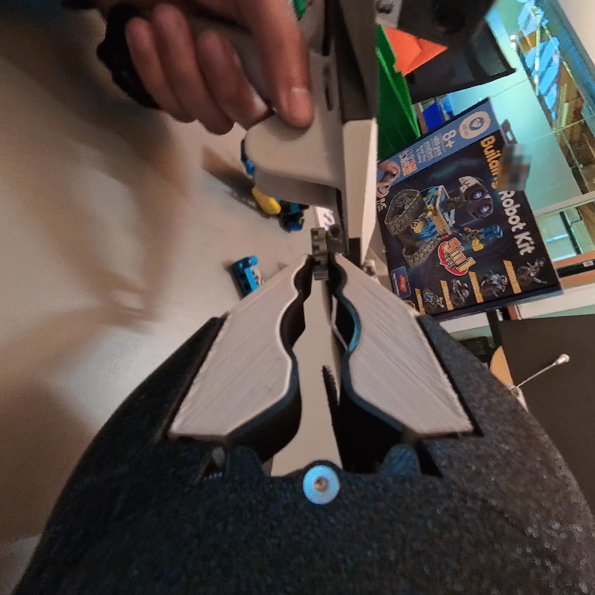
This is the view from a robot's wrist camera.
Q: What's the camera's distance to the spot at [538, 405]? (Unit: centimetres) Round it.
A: 37 centimetres.
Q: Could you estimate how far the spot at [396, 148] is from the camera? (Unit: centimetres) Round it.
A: 57 centimetres.
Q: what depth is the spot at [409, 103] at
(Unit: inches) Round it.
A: 24 inches.
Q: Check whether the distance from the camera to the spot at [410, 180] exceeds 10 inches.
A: Yes.
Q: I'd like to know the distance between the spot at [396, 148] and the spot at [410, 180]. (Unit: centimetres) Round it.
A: 10 centimetres.
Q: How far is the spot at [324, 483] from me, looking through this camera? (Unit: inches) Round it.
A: 2 inches.
